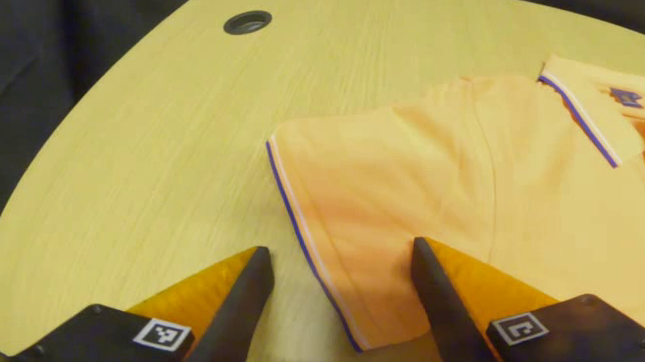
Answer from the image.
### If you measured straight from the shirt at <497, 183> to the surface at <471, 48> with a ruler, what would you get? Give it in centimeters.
roughly 18.0 cm

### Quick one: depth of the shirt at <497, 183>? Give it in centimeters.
roughly 17.4 cm

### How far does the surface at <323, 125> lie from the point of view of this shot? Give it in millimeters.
roughly 203 mm

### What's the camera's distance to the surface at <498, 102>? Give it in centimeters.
roughly 21.1 cm

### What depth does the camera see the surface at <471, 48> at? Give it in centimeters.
roughly 26.1 cm

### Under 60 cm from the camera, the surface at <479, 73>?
yes

